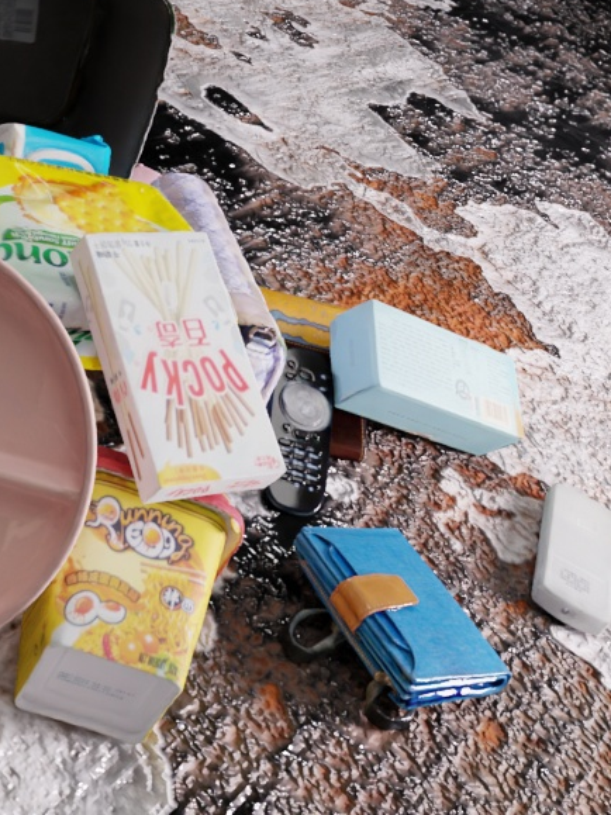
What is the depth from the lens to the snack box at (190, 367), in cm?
72.8
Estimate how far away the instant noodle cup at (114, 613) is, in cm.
71.7
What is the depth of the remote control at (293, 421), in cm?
95.1
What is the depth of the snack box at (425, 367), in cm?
102.3
